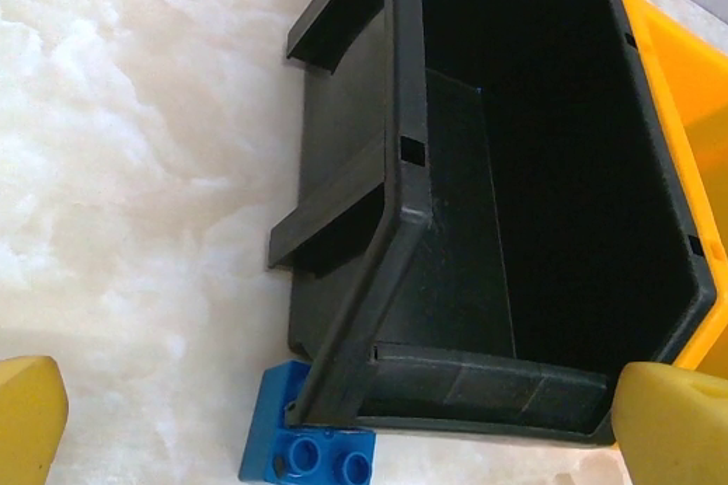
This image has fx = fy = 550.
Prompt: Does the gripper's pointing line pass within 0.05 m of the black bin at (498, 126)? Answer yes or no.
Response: No

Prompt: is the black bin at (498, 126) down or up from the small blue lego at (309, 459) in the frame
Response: Up

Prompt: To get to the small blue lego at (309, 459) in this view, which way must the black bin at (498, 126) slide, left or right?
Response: Left

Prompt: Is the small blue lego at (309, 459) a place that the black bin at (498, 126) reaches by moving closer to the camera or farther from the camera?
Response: Closer

